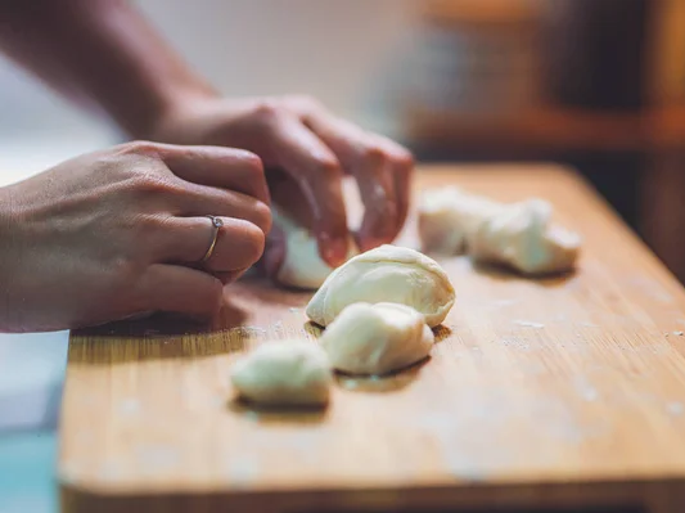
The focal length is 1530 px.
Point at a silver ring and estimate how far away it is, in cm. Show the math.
Location: (215, 235)
Endpoints: (207, 260), (217, 216)
Span in pixels = √((217 - 207)² + (260 - 216)²) = 45 px
Real span ≈ 1.8 cm
Distance from the camera = focal length · real span / span in pixels = 1530 · 1.8 / 45 = 61.2 cm
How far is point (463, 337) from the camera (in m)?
0.605
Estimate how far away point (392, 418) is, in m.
0.530
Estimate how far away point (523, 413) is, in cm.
53.6
